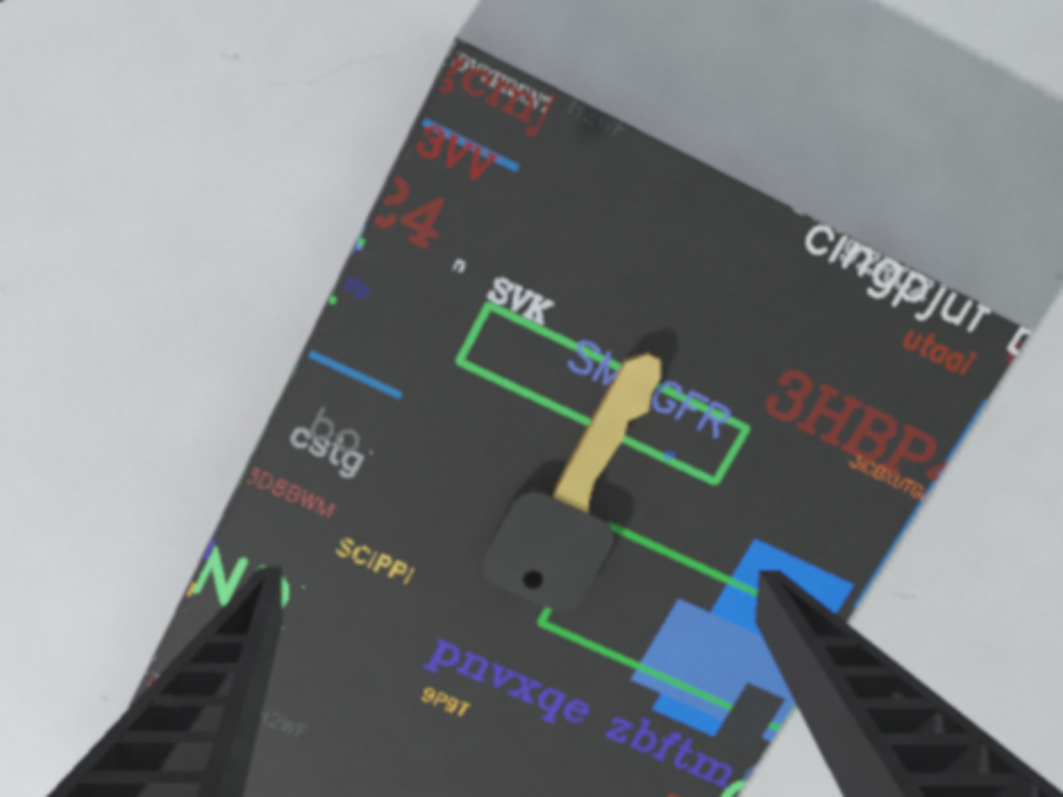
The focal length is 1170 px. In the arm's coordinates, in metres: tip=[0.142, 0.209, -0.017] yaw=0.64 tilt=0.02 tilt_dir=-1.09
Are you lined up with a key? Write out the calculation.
Key: pixel (564, 512)
Where the gripper would land: (505, 494)
Offset right in the image ≈ 0.011 m
Offset up in the image ≈ -0.002 m
Image right, in the arm's axes = (cos(yaw), sin(yaw)) = (cos(0.64), sin(0.64)) = (0.802, 0.597)
Image up, in the arm's axes = (-sin(yaw), cos(yaw)) = (-0.597, 0.802)
Move = offset right × image right + offset up × image up = 0.011 × (0.802, 0.597) + (-0.002) × (-0.597, 0.802) = (0.010, 0.005) m
New position = tip + move = (0.142, 0.209) + (0.010, 0.005) = (0.152, 0.214) m
Distance to move = √(0.010² + 0.005²) = 0.011 m
Lined up (within 0.02 m)? 0.011 < 0.02, so yes
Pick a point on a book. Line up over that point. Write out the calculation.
Book: pixel (498, 400)
Where the gripper would land: (505, 494)
Offset right in the image ≈ -0.002 m
Offset up in the image ≈ 0.019 m
Image right, in the arm's axes = (cos(yaw), sin(yaw)) = (cos(0.64), sin(0.64)) = (0.802, 0.597)
Image up, in the arm's axes = (-sin(yaw), cos(yaw)) = (-0.597, 0.802)
Move = offset right × image right + offset up × image up = -0.002 × (0.802, 0.597) + 0.019 × (-0.597, 0.802) = (-0.013, 0.014) m
New position = tip + move = (0.142, 0.209) + (-0.013, 0.014) = (0.129, 0.223) m
Distance to move = √((-0.013)² + 0.014²) = 0.019 m
Lined up already (within 0.02 m)? 0.019 < 0.02, so yes
